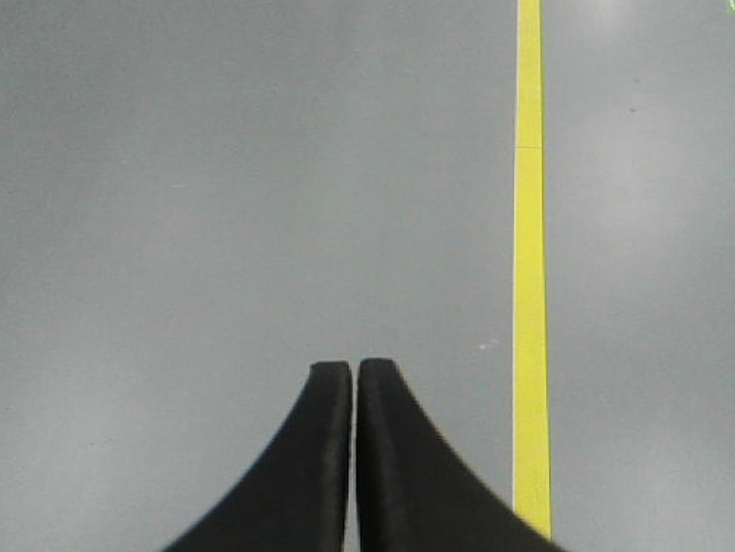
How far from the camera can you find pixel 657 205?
4.708 feet

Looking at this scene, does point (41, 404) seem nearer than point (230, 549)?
No

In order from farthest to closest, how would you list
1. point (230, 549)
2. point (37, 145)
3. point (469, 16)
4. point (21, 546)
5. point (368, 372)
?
point (469, 16)
point (37, 145)
point (21, 546)
point (368, 372)
point (230, 549)

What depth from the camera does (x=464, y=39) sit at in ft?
5.769

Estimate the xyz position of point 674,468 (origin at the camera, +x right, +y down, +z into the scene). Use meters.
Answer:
(0.465, 0.291, 1.134)

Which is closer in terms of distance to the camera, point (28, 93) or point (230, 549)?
point (230, 549)

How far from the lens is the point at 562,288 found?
4.358 feet

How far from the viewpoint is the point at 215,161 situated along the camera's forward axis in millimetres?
1540

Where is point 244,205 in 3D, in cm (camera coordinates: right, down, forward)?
(-25.3, -14.5, 146.4)

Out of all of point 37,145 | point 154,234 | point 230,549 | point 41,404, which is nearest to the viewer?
point 230,549

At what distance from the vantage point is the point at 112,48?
1.786 metres

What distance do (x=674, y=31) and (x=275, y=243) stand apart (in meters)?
1.122

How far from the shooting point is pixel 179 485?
113.7 centimetres

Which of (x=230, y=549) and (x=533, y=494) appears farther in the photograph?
(x=533, y=494)

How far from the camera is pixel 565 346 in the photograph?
1.260 m

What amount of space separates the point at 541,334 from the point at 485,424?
201 millimetres

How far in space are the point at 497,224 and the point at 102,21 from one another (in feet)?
3.909

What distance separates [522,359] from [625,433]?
19.4 centimetres

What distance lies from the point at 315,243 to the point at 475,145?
425 mm

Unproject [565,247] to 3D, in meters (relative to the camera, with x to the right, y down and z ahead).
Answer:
(0.377, -0.055, 1.383)

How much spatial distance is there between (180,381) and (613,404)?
28.31 inches

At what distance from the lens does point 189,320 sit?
1.310 m

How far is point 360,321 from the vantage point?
1.299 m
